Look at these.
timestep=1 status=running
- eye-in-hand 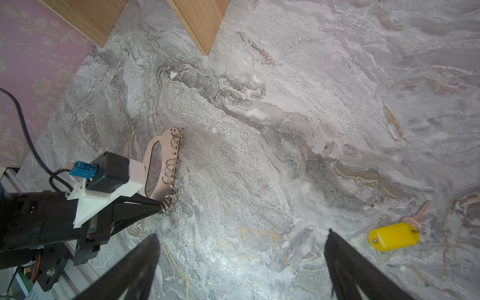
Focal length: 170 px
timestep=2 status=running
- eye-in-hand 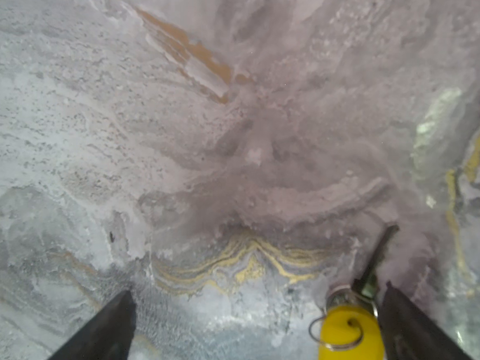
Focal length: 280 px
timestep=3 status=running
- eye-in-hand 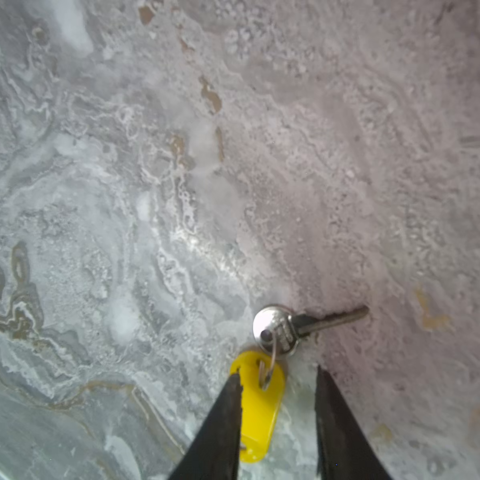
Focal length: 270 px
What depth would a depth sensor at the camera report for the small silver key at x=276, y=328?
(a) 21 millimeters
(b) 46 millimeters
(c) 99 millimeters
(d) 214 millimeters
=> c
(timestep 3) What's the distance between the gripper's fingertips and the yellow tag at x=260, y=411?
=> 12 millimeters
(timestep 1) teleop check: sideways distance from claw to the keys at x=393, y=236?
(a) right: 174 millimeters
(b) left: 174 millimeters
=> a
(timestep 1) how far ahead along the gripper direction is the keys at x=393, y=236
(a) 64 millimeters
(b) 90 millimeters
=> a
